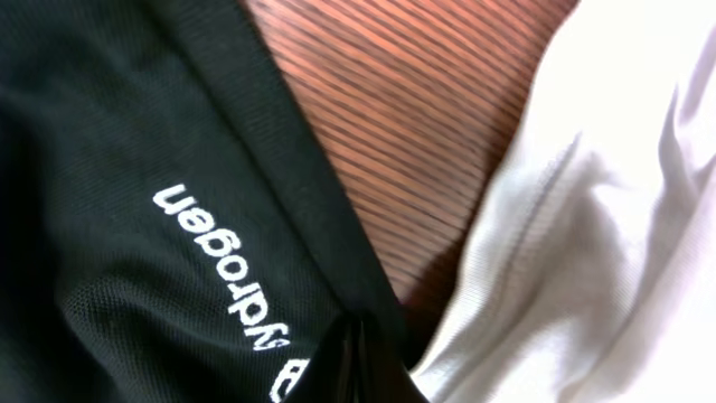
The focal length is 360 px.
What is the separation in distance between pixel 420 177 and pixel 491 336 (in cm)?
5.6

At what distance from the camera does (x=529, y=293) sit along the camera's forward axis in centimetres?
10.8

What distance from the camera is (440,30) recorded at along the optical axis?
0.080 meters

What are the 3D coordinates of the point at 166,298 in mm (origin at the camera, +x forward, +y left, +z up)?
(83, 44, -22)

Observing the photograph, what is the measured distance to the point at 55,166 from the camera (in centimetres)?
7.4

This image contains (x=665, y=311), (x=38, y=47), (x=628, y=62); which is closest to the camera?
(x=38, y=47)

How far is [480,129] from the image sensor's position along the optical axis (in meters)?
0.089

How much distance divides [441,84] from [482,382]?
3.48 inches

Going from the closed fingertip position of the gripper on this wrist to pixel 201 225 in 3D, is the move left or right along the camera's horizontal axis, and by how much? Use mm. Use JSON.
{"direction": "left", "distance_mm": 34}

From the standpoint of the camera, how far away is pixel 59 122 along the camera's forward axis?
0.236 feet

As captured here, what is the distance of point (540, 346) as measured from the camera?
4.23 inches

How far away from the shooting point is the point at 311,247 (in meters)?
0.091

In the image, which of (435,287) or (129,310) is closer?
(129,310)

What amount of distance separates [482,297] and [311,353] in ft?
0.166

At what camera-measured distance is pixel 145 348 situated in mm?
86

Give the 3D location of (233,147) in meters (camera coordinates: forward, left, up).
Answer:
(0.081, 0.028, 0.012)

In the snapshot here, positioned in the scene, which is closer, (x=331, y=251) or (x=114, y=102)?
(x=114, y=102)

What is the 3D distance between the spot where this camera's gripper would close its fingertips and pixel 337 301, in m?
0.009

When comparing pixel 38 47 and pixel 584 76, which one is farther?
pixel 584 76

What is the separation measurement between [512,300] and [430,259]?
0.099 feet

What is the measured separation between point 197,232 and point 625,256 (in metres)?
0.119

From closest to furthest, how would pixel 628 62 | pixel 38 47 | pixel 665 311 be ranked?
pixel 38 47 < pixel 628 62 < pixel 665 311

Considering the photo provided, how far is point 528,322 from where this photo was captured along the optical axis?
108mm

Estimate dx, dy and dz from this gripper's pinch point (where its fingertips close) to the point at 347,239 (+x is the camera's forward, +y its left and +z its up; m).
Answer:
(-0.002, 0.002, 0.024)

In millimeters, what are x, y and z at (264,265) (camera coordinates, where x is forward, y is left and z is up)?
(87, 23, -15)

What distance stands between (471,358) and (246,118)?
93 millimetres

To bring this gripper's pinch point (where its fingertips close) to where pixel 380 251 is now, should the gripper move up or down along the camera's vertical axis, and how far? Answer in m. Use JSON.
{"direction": "up", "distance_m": 0.021}
